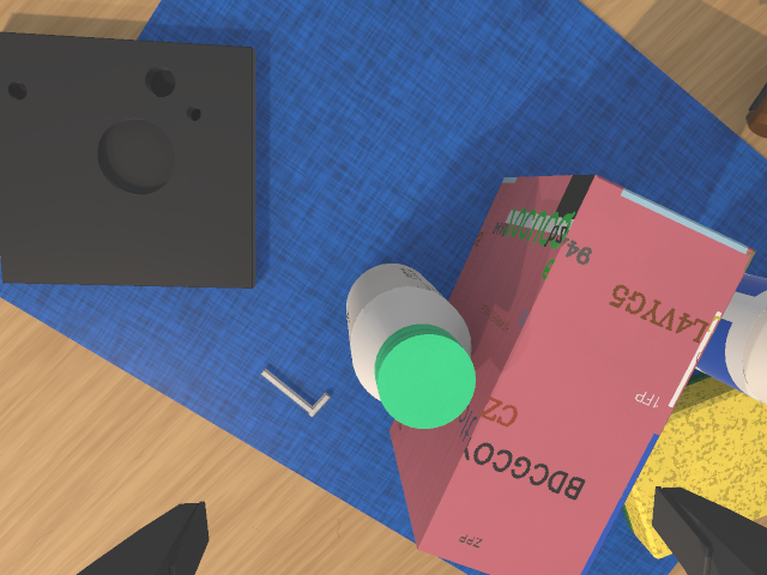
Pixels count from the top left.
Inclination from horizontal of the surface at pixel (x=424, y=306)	68 degrees
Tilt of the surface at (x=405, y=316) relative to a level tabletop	68 degrees
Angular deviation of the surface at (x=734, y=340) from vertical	0 degrees
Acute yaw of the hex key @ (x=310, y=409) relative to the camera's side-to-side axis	42 degrees
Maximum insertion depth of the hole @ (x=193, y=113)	0.4 inches
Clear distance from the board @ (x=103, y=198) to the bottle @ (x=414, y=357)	1.7 inches
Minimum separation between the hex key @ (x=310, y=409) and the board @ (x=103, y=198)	1.6 inches
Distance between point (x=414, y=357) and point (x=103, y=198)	6.3 inches
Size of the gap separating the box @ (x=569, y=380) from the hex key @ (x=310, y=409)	1.3 inches
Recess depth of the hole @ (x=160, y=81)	0.3 inches
